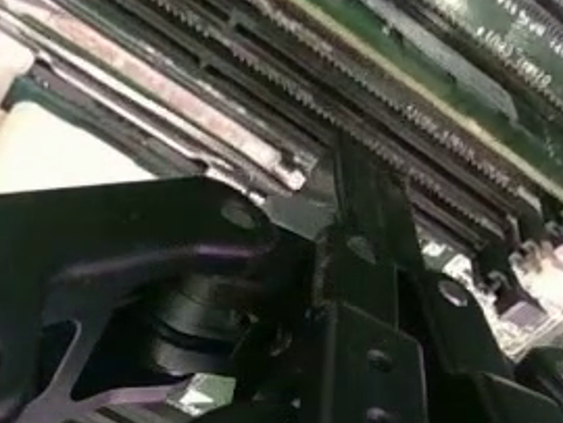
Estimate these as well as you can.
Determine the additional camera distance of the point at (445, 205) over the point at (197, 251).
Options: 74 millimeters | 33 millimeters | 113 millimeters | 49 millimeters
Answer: 74 millimeters
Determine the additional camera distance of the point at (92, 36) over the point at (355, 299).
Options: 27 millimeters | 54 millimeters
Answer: 54 millimeters
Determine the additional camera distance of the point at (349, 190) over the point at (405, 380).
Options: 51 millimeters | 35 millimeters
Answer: 51 millimeters
